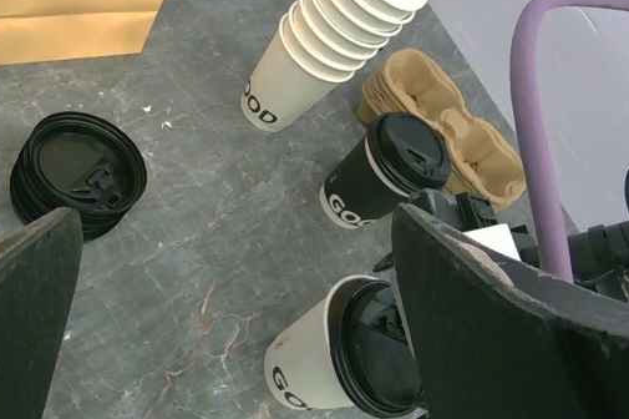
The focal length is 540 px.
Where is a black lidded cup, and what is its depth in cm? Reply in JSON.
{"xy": [384, 170], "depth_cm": 47.7}
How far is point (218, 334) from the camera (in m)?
0.438
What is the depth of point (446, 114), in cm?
61.8
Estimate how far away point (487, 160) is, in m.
0.639
